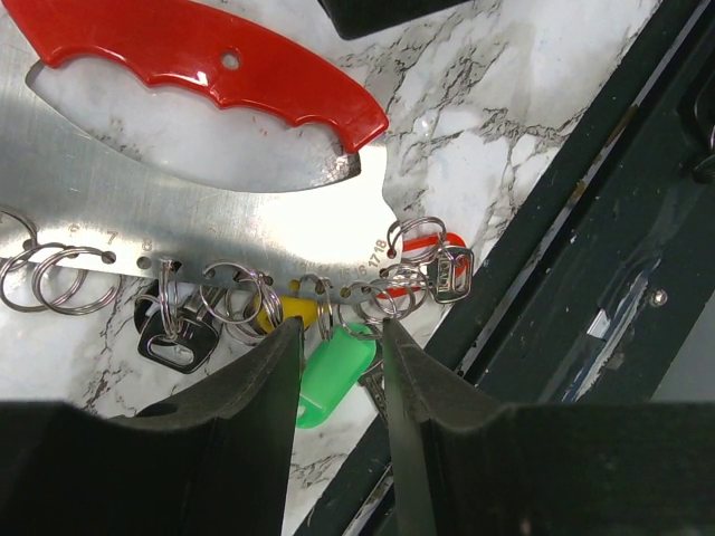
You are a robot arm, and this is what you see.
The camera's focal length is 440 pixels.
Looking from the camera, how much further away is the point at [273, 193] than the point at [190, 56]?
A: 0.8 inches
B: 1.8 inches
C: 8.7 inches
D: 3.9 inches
A
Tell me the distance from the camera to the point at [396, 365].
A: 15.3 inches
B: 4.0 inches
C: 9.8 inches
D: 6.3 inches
B
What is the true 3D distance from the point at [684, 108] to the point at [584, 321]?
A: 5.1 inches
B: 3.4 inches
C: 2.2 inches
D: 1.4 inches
A
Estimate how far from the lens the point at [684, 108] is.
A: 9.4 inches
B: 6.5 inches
A
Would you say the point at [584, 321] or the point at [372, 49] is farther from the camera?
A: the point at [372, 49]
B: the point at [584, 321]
B
